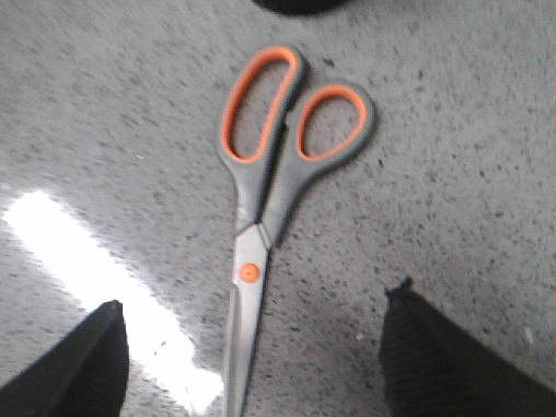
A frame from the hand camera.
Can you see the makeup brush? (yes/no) No.
Find the scissors and give the pixel. Don't guess: give "absent" if it isn't shown. [270, 212]
The point at [126, 212] is less than 10 cm from camera, true? (yes/no) No.
